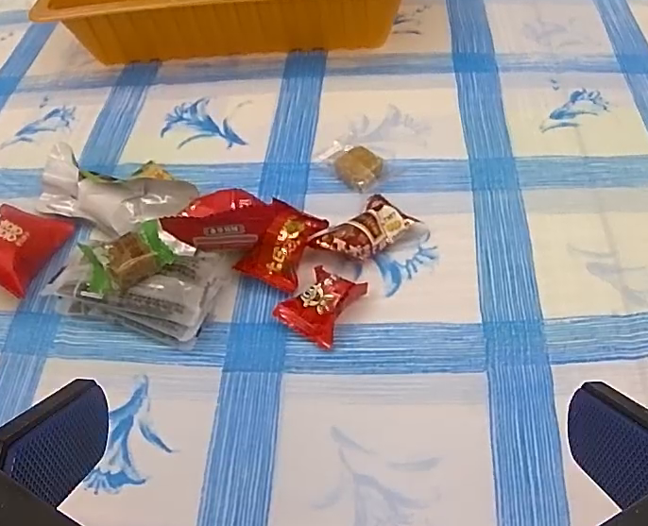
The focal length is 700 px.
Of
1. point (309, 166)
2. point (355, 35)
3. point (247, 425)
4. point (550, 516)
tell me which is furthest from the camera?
point (355, 35)

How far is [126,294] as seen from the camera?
1.042 ft

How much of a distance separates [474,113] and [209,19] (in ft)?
0.602

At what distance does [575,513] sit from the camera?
249 millimetres

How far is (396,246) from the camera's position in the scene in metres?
0.350

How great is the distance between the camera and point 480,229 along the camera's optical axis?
0.352 metres

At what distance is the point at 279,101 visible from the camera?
438mm

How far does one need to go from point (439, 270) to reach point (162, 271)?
0.430 ft

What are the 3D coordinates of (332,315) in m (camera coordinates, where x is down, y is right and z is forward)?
(0.023, 0.004, 0.311)

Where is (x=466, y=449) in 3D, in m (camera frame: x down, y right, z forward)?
(0.076, 0.057, 0.275)

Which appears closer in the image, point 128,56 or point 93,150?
point 93,150

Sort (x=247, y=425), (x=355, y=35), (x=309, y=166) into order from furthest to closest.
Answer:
(x=355, y=35) > (x=309, y=166) > (x=247, y=425)

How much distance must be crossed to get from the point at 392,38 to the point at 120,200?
230 mm

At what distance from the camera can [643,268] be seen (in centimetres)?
32.3

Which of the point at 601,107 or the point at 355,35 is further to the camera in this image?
the point at 355,35

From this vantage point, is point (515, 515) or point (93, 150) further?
point (93, 150)

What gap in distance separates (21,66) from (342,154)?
28.6 centimetres

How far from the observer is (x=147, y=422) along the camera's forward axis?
0.297m

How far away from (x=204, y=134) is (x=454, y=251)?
17.5cm

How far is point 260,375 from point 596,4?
1.259ft

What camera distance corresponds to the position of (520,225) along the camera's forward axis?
0.350 metres

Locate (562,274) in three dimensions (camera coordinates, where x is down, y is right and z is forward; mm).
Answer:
(6, 114, 327)

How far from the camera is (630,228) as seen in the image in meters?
0.340
